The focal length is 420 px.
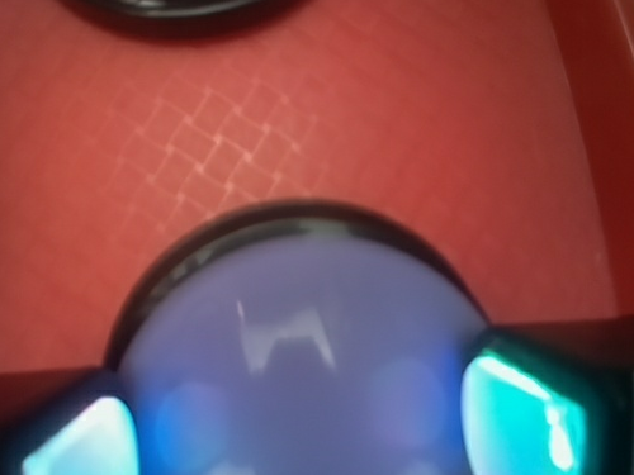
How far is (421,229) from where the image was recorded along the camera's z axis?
0.10 m

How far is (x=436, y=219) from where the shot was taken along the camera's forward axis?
104mm

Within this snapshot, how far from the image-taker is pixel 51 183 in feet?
0.30

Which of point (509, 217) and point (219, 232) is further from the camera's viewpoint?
point (509, 217)

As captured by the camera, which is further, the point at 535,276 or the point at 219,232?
the point at 535,276

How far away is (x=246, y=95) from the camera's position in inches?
3.91

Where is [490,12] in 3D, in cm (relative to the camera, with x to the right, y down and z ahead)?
(4.6, -6.0, 11.0)

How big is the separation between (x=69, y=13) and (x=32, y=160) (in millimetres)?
37

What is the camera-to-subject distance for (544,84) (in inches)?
4.36

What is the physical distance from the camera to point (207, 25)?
0.306ft

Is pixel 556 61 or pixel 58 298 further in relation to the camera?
pixel 556 61

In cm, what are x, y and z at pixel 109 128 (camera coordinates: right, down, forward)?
(-4.8, -2.5, 9.4)

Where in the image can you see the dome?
(294, 365)

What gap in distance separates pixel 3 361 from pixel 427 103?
11.8 cm

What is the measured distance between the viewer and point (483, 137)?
107 millimetres

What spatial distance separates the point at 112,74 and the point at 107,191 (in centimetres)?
2.8

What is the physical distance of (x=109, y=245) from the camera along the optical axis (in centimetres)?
9.3

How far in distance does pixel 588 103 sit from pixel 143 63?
11.2 cm
